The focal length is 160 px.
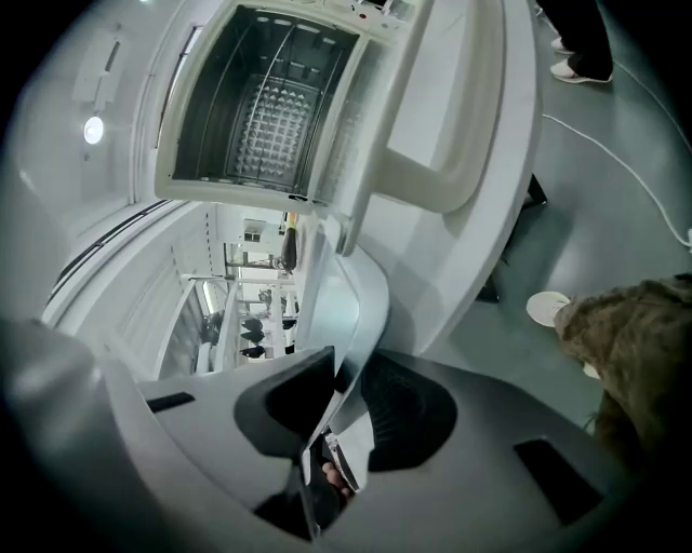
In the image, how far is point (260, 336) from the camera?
5.476ft

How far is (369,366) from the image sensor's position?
8.9cm

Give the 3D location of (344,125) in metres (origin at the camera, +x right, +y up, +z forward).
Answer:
(-0.007, 0.205, 0.185)

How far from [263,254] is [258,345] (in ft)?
11.342

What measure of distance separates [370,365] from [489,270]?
8.0 cm

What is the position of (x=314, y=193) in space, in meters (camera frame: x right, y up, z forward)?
(-0.052, 0.116, 0.229)

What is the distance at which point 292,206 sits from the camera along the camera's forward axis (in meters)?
0.233

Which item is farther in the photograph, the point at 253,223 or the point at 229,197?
the point at 253,223

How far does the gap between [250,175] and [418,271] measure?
497 millimetres

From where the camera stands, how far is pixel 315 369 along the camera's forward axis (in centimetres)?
7.7

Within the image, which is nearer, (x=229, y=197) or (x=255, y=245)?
(x=229, y=197)

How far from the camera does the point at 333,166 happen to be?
211mm

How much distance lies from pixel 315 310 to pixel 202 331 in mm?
1421

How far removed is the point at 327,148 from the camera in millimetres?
193

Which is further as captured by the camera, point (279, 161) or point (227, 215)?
point (227, 215)

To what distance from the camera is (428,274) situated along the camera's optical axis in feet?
0.276

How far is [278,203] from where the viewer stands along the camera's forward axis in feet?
0.730
